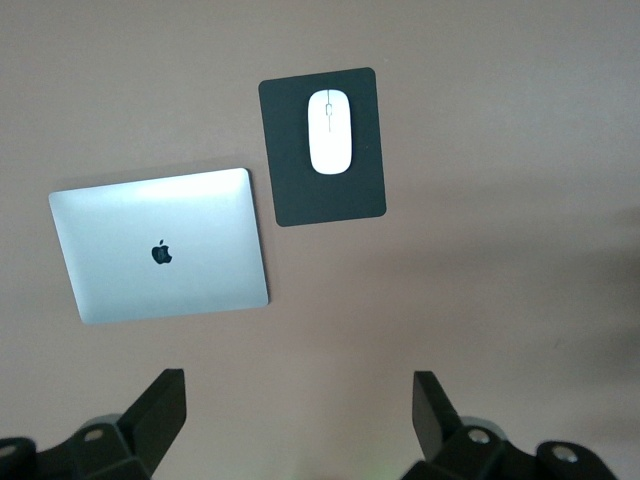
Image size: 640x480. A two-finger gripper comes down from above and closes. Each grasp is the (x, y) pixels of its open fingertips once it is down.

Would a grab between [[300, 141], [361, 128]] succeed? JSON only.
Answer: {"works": true}

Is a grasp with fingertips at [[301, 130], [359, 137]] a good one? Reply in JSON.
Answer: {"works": true}

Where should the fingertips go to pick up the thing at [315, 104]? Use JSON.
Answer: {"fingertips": [[302, 134], [358, 133]]}

